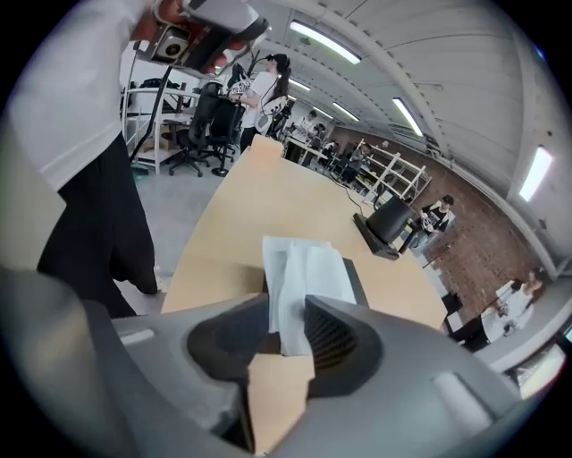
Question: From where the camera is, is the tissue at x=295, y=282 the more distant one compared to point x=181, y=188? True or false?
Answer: False

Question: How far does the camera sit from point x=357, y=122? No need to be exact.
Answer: Approx. 455 cm

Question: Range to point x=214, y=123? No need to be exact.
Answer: Approx. 150 cm

